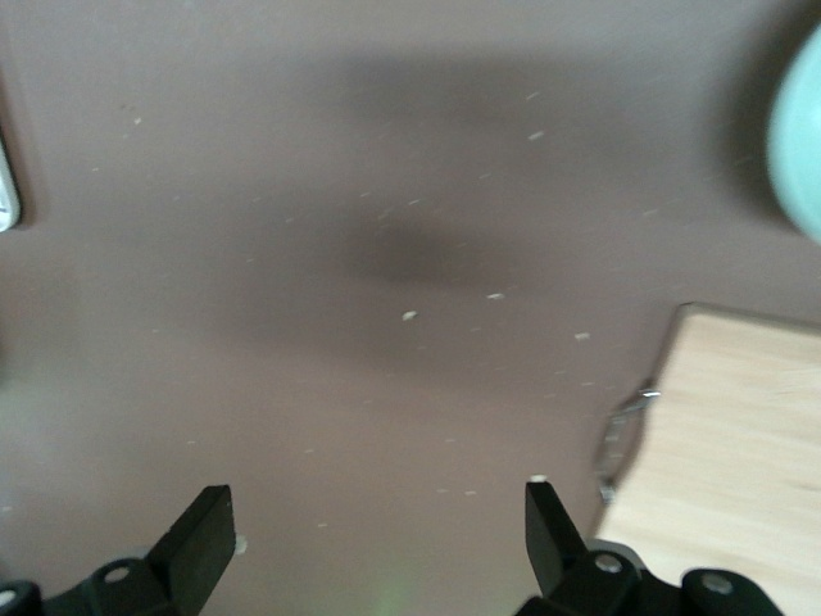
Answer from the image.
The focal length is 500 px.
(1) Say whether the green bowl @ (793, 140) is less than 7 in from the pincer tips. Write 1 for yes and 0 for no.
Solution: 0
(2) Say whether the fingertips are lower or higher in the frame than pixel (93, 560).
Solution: higher
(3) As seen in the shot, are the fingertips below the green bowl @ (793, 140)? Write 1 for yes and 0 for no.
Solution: 1
